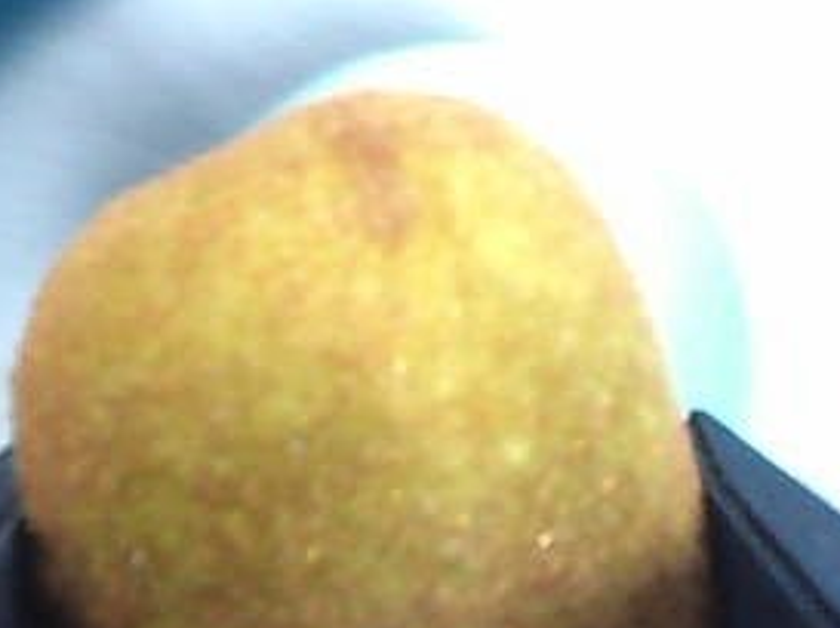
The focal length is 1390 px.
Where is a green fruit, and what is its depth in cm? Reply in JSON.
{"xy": [352, 457], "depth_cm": 9.1}
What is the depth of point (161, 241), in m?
0.103
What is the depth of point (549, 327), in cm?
9.9
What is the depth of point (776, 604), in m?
0.093
